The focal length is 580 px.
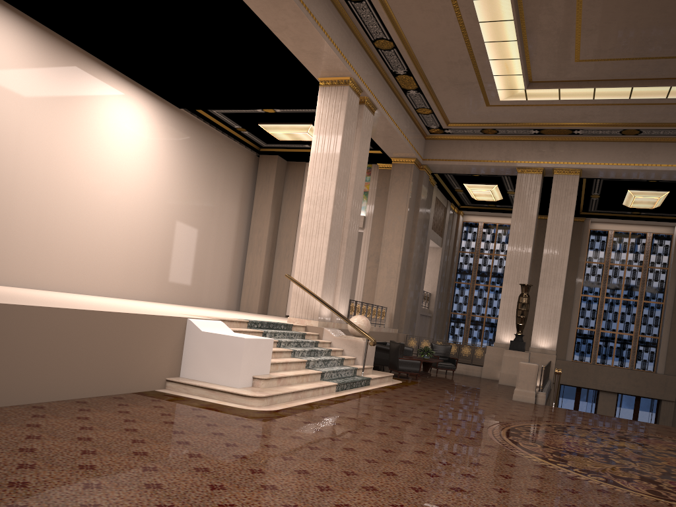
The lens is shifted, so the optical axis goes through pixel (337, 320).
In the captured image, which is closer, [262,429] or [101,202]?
[262,429]

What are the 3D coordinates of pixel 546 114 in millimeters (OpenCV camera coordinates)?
(5553, -5485, 15506)

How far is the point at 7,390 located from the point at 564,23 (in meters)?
11.4

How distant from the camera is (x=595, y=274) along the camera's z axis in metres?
23.2

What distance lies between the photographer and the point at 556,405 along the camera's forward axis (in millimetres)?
15438

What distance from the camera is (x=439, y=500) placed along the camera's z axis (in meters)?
4.30

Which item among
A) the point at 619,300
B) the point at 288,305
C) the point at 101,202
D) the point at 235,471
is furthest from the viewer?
the point at 619,300

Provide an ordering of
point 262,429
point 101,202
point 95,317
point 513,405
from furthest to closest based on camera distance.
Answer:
point 101,202 > point 513,405 > point 95,317 > point 262,429

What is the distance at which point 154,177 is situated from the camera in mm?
15457

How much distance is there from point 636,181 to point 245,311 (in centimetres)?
1301

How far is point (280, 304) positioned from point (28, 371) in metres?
14.5

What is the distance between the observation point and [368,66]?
13.1 m

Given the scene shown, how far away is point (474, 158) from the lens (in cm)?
1768

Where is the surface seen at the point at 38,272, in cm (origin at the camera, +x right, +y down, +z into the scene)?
(-643, -102, 1249)

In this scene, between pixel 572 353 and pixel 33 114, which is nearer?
pixel 33 114

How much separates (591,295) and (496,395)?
1275 cm

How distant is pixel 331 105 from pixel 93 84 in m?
5.49

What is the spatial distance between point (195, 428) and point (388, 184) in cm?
1462

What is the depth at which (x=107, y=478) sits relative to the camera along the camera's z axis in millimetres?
3824

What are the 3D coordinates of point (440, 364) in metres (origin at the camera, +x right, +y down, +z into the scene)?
(2.91, 1.26, 16.48)

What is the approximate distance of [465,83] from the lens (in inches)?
561

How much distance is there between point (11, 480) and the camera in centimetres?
354

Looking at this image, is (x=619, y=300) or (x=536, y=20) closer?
(x=536, y=20)
